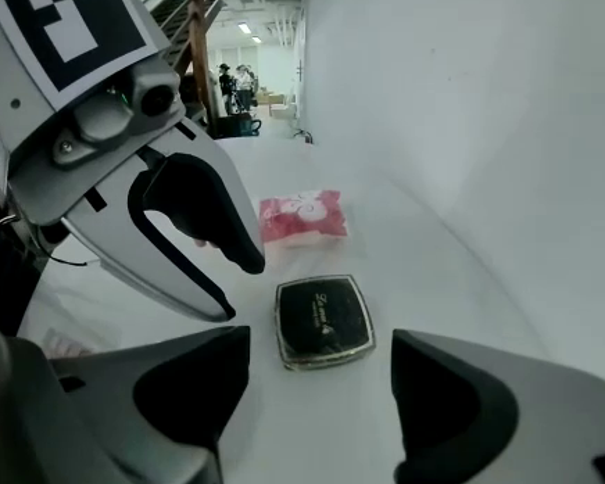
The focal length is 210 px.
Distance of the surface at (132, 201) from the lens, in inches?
around 3.3 inches

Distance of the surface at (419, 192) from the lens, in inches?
around 11.2 inches

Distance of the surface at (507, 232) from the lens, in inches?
around 5.8 inches

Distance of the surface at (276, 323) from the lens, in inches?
around 5.6 inches

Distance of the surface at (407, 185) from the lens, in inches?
around 12.4 inches

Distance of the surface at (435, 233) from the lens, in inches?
around 8.7 inches

